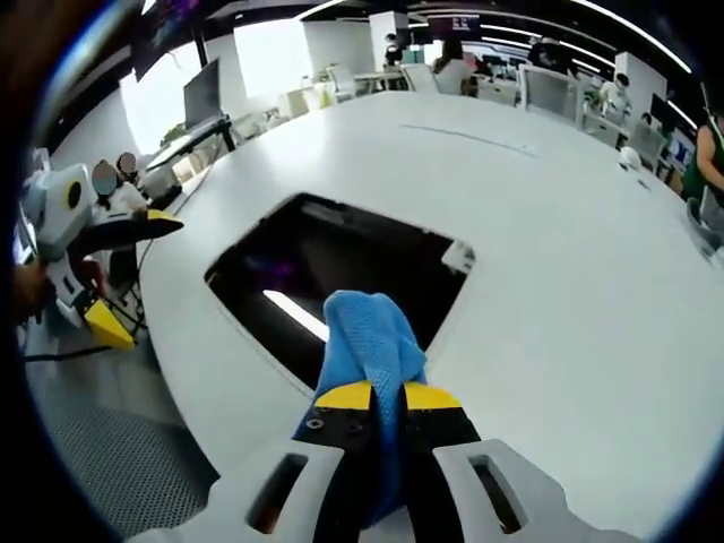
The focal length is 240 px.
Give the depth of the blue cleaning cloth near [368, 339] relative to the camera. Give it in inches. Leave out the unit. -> 4.4
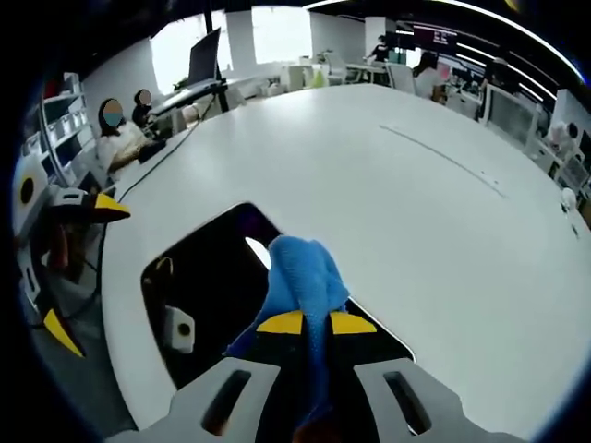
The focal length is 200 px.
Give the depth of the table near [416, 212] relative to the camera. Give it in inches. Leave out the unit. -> 7.6
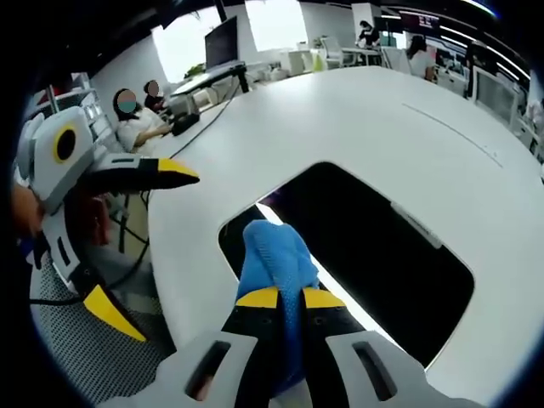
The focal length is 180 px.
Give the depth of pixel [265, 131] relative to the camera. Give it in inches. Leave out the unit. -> 12.0
